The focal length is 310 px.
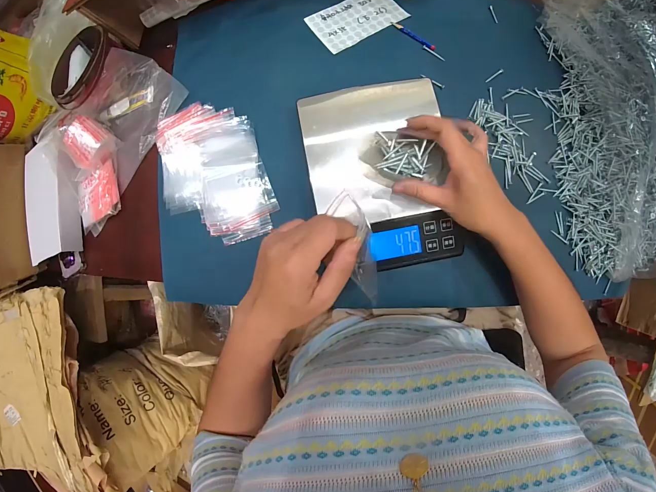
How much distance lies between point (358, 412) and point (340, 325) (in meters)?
0.191

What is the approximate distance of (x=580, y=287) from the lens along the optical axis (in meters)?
0.347

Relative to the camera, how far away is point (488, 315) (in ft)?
1.308

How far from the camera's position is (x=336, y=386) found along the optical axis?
215 millimetres

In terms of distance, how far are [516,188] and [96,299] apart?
0.830m

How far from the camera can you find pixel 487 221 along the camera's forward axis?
0.879ft

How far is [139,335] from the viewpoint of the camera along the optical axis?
913 mm

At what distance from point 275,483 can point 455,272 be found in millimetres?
312

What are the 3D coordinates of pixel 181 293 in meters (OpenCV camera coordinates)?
(-0.325, 0.100, 0.631)

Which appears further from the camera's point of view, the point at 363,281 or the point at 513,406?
the point at 363,281

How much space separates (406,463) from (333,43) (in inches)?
18.04

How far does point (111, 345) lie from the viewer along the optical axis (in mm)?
778

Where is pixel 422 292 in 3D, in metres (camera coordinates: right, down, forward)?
(0.118, 0.058, 0.377)

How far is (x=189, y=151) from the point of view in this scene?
0.370 meters

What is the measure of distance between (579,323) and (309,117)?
1.250ft

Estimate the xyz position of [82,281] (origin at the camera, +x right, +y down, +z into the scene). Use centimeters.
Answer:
(-57.5, 7.1, 55.4)

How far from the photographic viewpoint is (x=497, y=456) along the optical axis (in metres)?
0.146

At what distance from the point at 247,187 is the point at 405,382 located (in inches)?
11.27

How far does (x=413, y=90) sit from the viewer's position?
1.044ft
